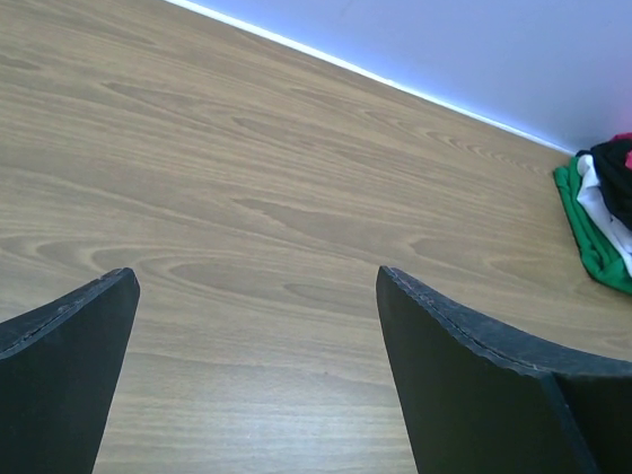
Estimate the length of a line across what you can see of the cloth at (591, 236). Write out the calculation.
Real size ≈ 17.9 cm
Opposite edges: (561, 167), (614, 287)
Size in the image = sqrt((614 - 561)^2 + (287 - 167)^2) = 131 px
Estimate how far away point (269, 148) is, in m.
0.43
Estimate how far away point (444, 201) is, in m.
0.50
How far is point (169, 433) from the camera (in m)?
0.28
